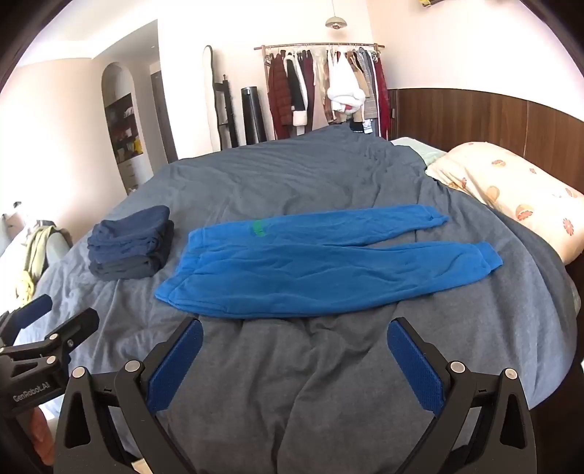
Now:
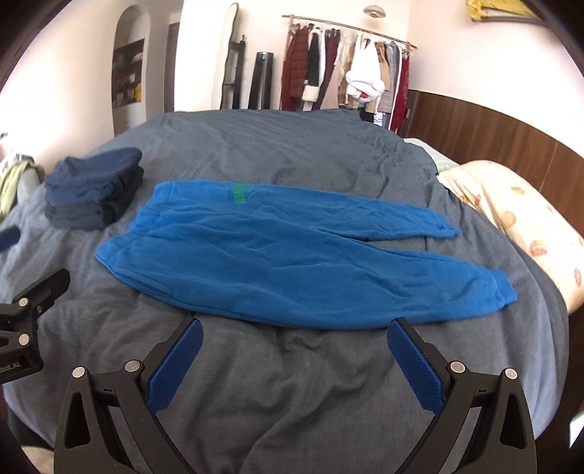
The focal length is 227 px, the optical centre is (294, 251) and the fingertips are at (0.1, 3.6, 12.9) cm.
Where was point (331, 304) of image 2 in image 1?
[339, 295]
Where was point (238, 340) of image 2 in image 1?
[277, 330]
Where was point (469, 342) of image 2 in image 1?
[453, 305]
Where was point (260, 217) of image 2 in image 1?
[279, 244]
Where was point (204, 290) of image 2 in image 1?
[248, 302]
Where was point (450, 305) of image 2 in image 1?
[436, 280]
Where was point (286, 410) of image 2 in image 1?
[314, 369]
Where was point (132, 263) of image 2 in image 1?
[189, 295]
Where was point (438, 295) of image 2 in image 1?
[425, 274]
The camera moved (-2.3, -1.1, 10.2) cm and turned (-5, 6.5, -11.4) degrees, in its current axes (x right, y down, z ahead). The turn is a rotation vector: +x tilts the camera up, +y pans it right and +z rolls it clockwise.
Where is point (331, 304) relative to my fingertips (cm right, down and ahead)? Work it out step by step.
Same point in image 1: (339, 295)
Lens distortion: small
Corrected for the turn = (339, 295) rotated by (5, -6.5, 11.4) degrees = (305, 280)
Parallax in x = 305 - 331 = -26 px
Pixels from centre = 305 - 294 = 11 px
Depth = (focal length · move right - pixels from centre · move ahead) / parallax = (227 · (-2.3) - 11 · 10.2) / (-26) = (-522.1 - 112.2) / (-26) = -634.3 / (-26) = 24.4 cm
Right of the camera ≈ 4.1 cm
Down from the camera ≈ 5.8 cm
Offset = (right, down, depth) - fingertips = (4.1, 5.8, 24.4) - (0.1, 3.6, 12.9) = (4.0, 2.2, 11.5) cm
Would the fingertips close on that exact spot? no
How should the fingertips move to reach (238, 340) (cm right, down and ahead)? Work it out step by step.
Same point in image 1: (277, 330)
Lens distortion: small
Corrected for the turn = (277, 330) rotated by (5, -6.5, 11.4) degrees = (238, 302)
Parallax in y = 302 - 340 = -38 px
Pixels from centre = 302 - 251 = 51 px
Depth = (focal length · move down - pixels from centre · move ahead) / parallax = (227 · (-1.1) - 51 · 10.2) / (-38) = (-249.7 - 520.2) / (-38) = -769.9 / (-38) = 20.3 cm
Right of the camera ≈ -5.5 cm
Down from the camera ≈ 8.6 cm
Offset = (right, down, depth) - fingertips = (-5.5, 8.6, 20.3) - (0.1, 3.6, 12.9) = (-5.6, 5.0, 7.4) cm
Would the fingertips close on that exact spot? no
